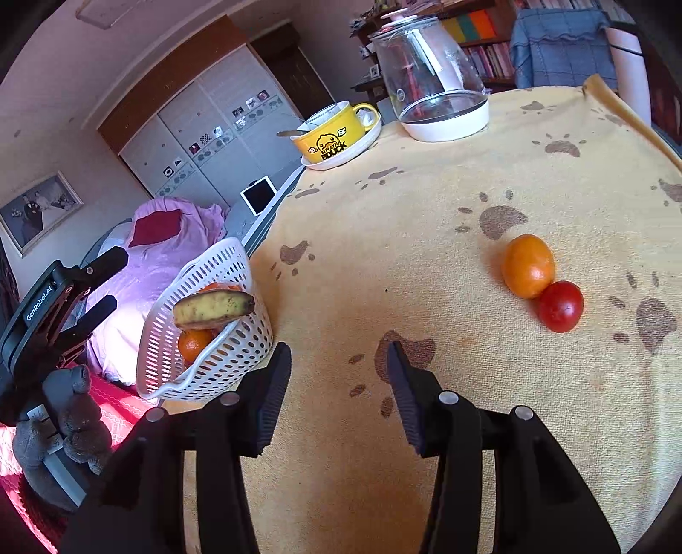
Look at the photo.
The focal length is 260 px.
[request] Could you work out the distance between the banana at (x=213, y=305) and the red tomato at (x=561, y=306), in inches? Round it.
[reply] Approximately 8 inches
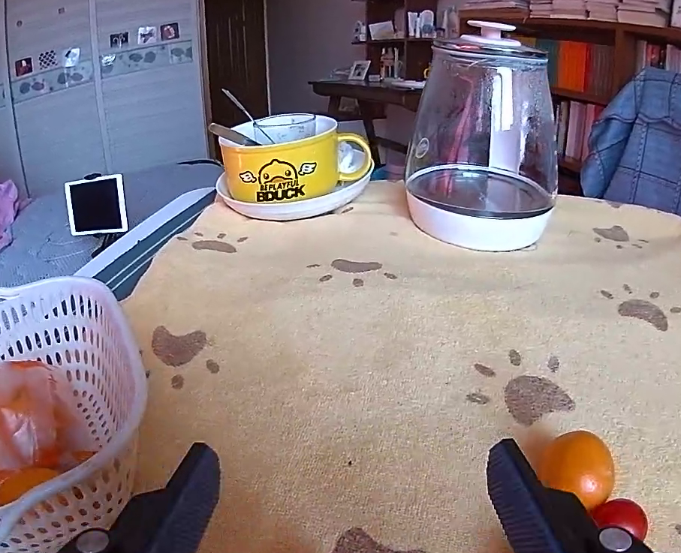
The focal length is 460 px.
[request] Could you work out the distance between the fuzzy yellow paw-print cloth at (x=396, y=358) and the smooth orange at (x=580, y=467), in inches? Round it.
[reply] Approximately 5 inches
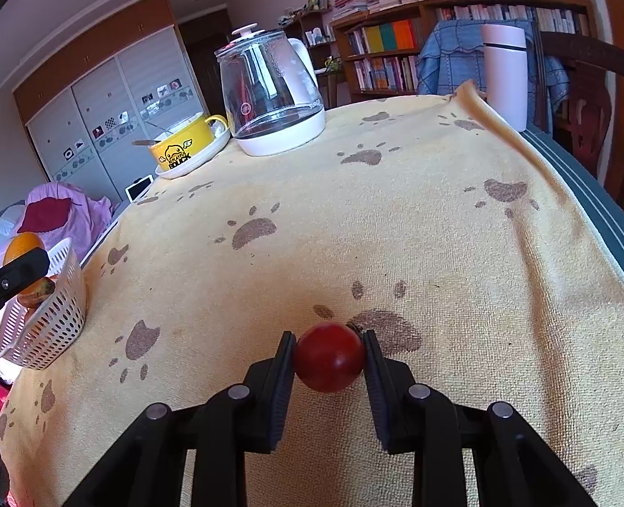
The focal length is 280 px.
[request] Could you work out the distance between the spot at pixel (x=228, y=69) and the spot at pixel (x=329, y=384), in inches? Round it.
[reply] Approximately 17 inches
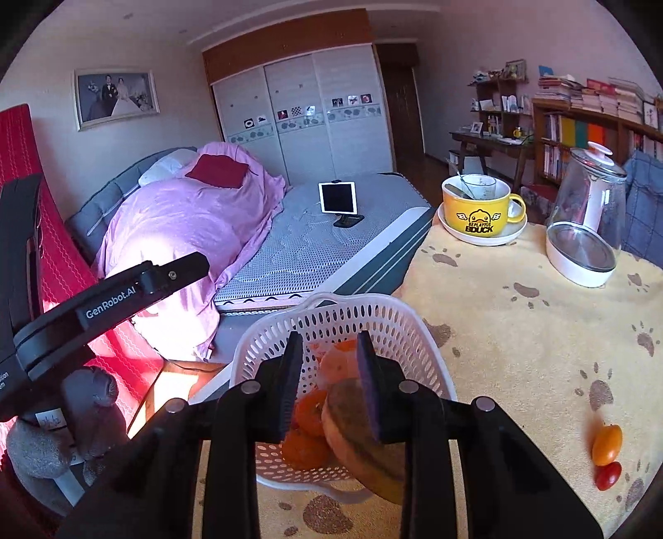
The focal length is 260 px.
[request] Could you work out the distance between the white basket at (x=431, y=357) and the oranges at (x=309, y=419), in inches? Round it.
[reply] Approximately 4 inches
